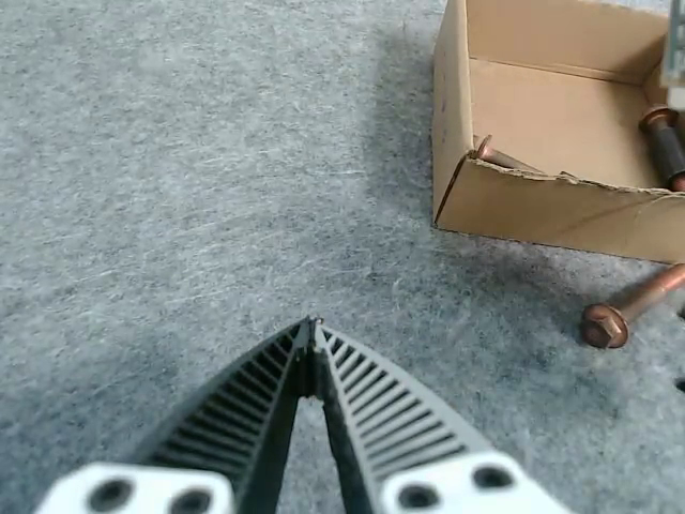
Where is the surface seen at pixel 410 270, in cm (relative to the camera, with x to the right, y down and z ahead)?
(3.2, 0.6, 22.5)

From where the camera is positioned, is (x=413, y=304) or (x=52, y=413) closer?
(x=52, y=413)

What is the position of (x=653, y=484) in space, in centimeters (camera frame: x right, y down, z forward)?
(11.7, 8.6, 18.1)

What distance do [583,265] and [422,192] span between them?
0.286ft

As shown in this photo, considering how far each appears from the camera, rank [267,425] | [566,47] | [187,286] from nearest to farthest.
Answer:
[267,425] → [187,286] → [566,47]

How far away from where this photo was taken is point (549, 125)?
0.968 ft

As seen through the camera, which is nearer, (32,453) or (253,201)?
(32,453)

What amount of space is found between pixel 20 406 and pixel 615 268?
0.263m

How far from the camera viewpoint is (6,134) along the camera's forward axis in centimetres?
24.7

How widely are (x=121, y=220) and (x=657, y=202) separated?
237 mm

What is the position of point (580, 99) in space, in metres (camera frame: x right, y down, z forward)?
(0.154, -0.102, 0.313)

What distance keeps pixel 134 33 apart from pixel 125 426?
0.248 metres

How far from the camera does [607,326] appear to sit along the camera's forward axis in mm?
203

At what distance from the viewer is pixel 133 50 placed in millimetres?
296

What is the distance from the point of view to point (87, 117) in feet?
0.853

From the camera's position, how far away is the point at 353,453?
8.6 cm

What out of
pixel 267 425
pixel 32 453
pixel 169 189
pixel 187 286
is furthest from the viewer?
pixel 169 189

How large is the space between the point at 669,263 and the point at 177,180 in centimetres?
25.1

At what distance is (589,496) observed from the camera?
0.580 feet

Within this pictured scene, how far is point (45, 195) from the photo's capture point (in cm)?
22.8

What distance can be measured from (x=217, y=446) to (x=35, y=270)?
163 millimetres

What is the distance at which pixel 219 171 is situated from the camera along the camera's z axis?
24.7cm
